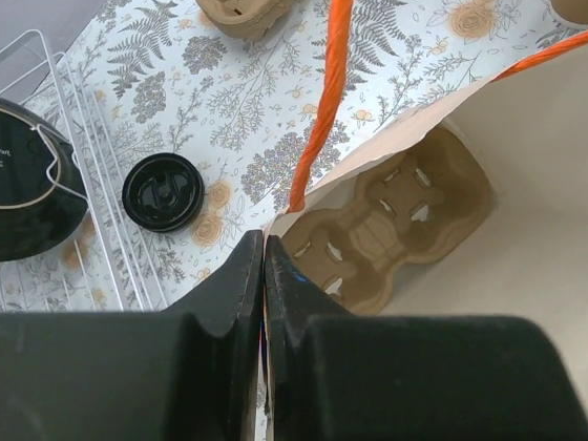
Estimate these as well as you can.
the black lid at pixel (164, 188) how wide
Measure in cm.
8.8 centimetres

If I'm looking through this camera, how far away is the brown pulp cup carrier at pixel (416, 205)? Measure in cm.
37.2 centimetres

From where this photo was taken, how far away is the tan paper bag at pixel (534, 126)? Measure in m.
0.262 metres

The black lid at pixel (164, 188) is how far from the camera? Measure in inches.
18.6 inches

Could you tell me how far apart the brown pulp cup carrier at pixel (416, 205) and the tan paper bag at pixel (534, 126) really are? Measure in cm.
12.8 centimetres

